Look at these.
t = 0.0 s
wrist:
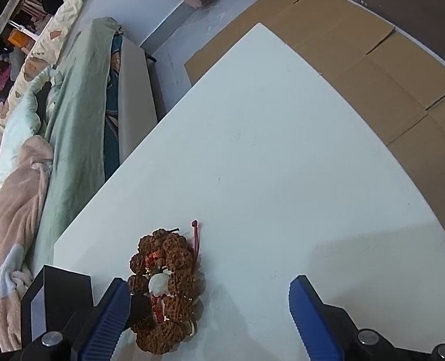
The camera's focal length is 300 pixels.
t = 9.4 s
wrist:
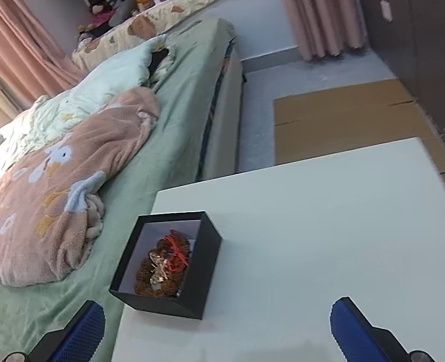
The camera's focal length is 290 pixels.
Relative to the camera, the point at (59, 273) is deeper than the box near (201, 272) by 4.8 inches.
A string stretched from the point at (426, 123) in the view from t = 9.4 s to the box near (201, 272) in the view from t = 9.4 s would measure 43.6 inches.
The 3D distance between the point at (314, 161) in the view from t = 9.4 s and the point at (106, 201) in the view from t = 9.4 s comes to 16.1 inches.
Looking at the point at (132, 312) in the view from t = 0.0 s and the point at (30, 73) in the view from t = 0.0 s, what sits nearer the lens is the point at (132, 312) in the view from t = 0.0 s.
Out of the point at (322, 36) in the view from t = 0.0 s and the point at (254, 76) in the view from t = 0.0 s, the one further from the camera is the point at (322, 36) in the view from t = 0.0 s.
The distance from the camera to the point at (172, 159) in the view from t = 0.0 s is 10.7 inches.
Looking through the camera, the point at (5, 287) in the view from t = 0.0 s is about 16.5 inches away.
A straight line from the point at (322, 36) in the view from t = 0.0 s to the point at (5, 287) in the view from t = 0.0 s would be 41.2 inches long.
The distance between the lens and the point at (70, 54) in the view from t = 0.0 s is 49.0 inches.
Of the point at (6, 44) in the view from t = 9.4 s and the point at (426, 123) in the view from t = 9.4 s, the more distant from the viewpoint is the point at (6, 44) in the view from t = 9.4 s.
